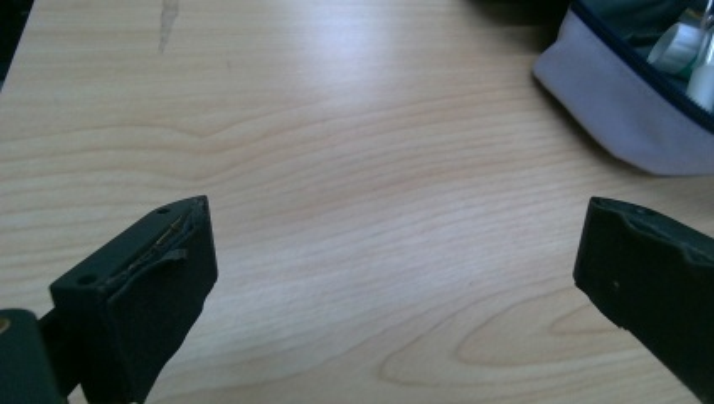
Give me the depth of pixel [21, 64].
Approximately 18.4 centimetres.
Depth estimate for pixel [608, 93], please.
Around 17.2 centimetres.
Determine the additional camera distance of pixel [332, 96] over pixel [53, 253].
Estimated 5.7 centimetres.
